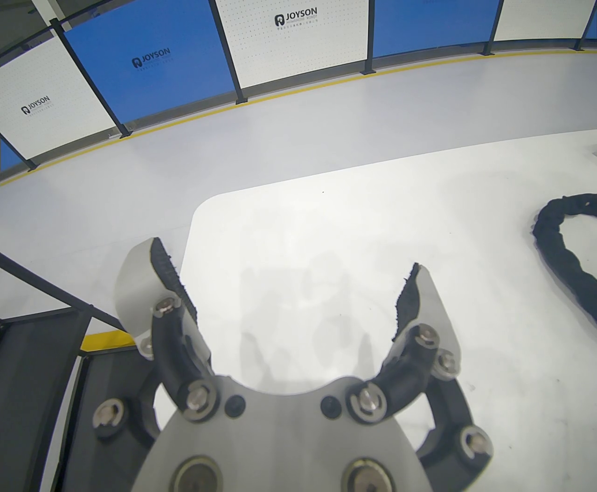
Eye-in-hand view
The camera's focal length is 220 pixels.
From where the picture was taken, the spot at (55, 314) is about 0.6 metres away.
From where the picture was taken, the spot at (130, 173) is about 2.1 metres away.
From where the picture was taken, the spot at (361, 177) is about 0.4 metres away.
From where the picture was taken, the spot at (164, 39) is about 2.1 metres away.
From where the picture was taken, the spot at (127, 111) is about 2.6 metres away.
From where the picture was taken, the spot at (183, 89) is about 2.4 metres away.
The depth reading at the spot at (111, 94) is 2.4 metres.
